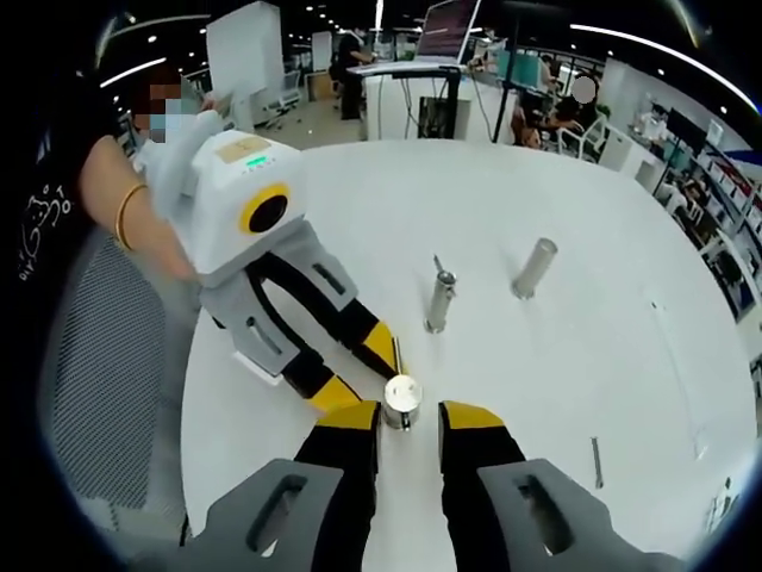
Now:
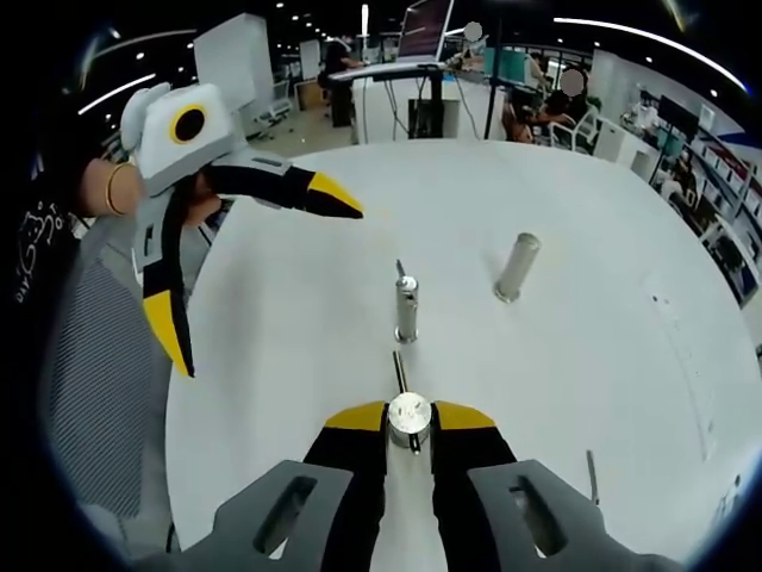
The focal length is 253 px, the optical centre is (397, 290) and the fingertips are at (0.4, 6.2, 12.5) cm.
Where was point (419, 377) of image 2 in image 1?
[444, 365]
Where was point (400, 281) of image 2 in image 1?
[442, 274]
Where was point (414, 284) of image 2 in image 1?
[453, 277]
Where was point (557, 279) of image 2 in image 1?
[568, 282]
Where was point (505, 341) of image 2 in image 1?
[520, 335]
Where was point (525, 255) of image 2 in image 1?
[542, 258]
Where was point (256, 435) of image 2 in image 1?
[269, 423]
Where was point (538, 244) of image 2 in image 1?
[555, 249]
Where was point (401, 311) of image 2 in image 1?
[436, 302]
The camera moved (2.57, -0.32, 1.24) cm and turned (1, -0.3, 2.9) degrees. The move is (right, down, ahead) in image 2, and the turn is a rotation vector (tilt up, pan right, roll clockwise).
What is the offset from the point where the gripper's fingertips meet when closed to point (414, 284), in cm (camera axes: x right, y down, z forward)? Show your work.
Match in image 1: (453, 277)
Lens distortion: small
Without the rotation = (453, 277) rotated by (-1, 0.3, -2.9) degrees = (454, 279)
Parallax in x = 454 − 414 = 40 px
Pixels from centre = 454 − 397 = 57 px
Depth = (focal length × move right − pixels from centre × move ahead) / parallax = (253 × 2.57 − 57 × 1.24) / 40 = (650.21 − 70.68) / 40 = 579.53 / 40 = 14.5 cm
Right of the camera = (x − centre x) × depth / focal length = (414 − 397) × 14.5 / 253 = 1.0 cm
Down from the camera = (y − centre y) × depth / focal length = (284 − 290) × 14.5 / 253 = -0.3 cm
Offset = (right, down, depth) − fingertips = (1.0, -0.3, 14.5) − (0.4, 6.2, 12.5) = (0.6, -6.5, 2.0) cm
Between the fingers? no
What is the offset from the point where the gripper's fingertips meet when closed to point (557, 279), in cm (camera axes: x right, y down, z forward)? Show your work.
Match in image 1: (568, 282)
Lens distortion: too large to triangulate
Depth by eye ≈ 23.1 cm
Right of the camera ≈ 17.1 cm
Down from the camera ≈ -1.2 cm
Offset = (right, down, depth) − fingertips = (17.1, -1.2, 23.1) − (0.4, 6.2, 12.5) = (16.7, -7.4, 10.6) cm
Between the fingers? no
